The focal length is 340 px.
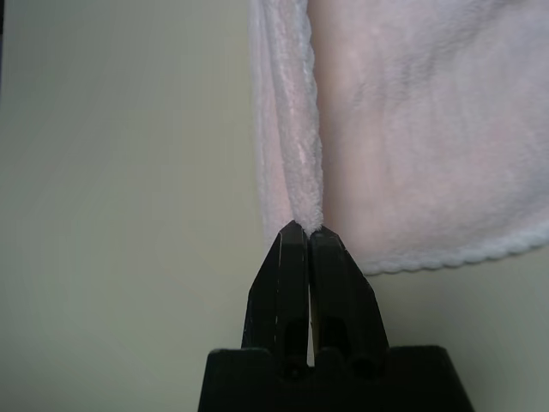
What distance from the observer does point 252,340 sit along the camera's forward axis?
77 mm

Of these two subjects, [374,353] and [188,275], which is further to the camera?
[188,275]

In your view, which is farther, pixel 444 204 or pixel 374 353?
pixel 444 204

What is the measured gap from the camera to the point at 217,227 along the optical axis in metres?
0.185

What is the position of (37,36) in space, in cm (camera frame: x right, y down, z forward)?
(-13.8, -10.1, 19.8)

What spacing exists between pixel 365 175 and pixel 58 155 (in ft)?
0.571

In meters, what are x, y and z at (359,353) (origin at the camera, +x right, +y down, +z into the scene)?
(0.018, 0.030, 0.069)

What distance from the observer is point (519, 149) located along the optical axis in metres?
0.176

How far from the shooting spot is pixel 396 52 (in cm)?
18.3

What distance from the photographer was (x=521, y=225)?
175 millimetres

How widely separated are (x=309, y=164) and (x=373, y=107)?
0.074 meters

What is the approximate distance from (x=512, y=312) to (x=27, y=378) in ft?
0.869

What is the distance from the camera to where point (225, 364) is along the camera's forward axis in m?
0.064

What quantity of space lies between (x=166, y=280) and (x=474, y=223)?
16.7 cm

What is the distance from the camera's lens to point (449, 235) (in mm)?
177

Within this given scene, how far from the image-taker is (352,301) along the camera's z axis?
0.278 feet

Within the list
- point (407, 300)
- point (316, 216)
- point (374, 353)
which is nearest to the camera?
point (374, 353)

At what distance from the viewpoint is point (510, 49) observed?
179 mm

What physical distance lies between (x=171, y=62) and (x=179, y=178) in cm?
6.8

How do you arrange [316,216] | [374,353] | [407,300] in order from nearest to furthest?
[374,353] → [316,216] → [407,300]

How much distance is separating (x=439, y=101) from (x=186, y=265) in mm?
163

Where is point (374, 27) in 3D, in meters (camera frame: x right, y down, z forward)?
(0.057, -0.098, 0.184)
